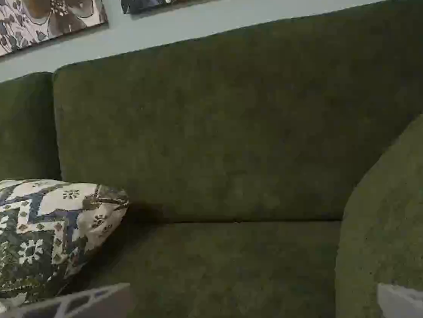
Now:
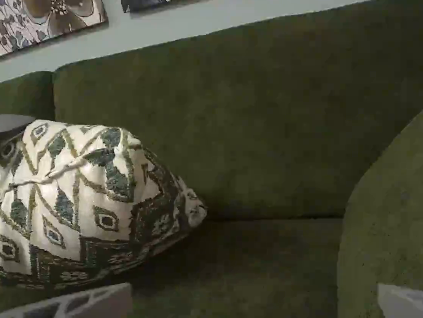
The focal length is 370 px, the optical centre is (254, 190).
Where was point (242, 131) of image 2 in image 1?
[241, 133]
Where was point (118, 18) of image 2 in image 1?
[118, 19]
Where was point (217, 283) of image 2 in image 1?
[216, 285]
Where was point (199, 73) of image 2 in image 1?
[198, 75]
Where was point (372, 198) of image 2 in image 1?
[371, 201]
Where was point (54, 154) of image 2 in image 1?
moved
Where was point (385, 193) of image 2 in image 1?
[384, 197]
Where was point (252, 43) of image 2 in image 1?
[251, 45]
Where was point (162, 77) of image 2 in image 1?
[162, 79]
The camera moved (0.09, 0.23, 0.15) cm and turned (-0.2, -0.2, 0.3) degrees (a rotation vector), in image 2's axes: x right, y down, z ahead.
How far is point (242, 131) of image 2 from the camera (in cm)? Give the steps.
Same point in image 1: (241, 133)
Lens distortion: small
With the camera's turn undone = (241, 133) rotated by (0.2, 0.2, -0.3) degrees = (242, 132)
Disparity in y = 132 - 131 = 1 px, too small to triangulate
Estimated depth ~ 81.8 cm
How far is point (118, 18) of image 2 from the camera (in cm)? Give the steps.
Same point in image 1: (118, 19)
Lens distortion: too large to triangulate
Estimated depth ~ 121.6 cm
